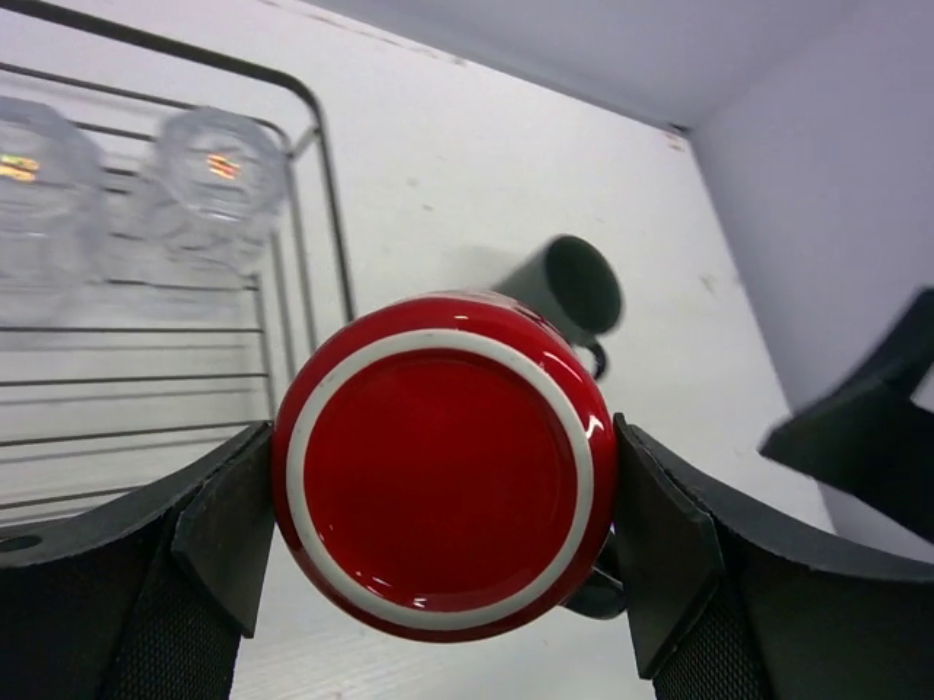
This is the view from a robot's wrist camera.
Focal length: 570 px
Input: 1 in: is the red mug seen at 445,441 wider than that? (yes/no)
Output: yes
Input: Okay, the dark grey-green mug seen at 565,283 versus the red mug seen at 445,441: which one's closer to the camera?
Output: red mug
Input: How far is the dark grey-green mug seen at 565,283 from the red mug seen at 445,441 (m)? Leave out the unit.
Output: 0.416
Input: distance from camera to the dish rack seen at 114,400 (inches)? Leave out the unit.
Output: 12.7
